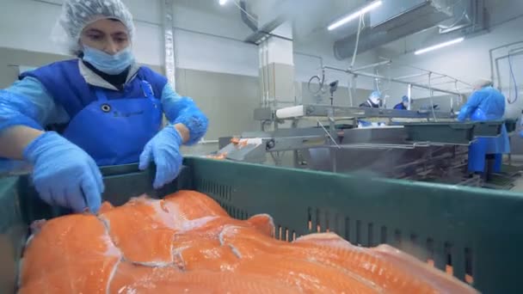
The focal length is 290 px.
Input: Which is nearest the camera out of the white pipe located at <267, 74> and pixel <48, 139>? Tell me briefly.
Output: That would be pixel <48, 139>.
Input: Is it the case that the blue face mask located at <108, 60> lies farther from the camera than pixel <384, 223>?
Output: yes
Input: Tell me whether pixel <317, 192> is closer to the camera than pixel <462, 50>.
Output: yes
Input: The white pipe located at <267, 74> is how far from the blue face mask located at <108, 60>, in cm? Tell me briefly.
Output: Best guess: 230.4 cm.
